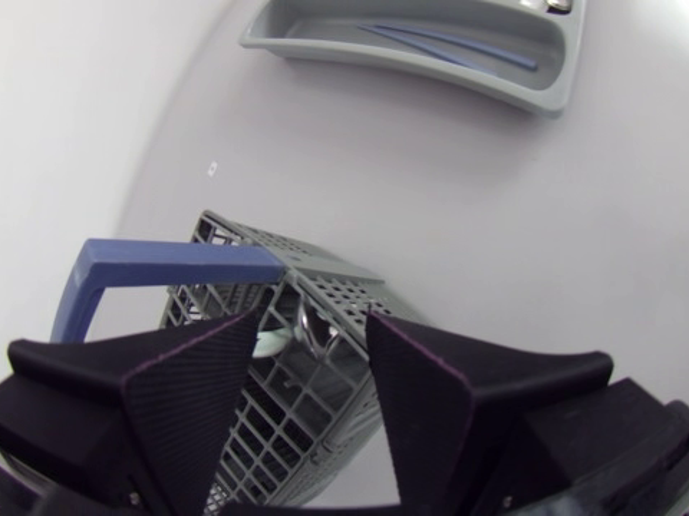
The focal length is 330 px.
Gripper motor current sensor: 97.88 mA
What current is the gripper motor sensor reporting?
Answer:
The gripper motor sensor is reporting 97.88 mA.
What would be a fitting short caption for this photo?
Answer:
Gripper above a cutlery basket
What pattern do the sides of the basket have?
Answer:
The sides have an open grid of small holes.
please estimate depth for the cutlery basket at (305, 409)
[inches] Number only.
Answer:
5.3
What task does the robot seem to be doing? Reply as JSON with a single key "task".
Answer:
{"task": "sorting utensils between a basket and a tray"}
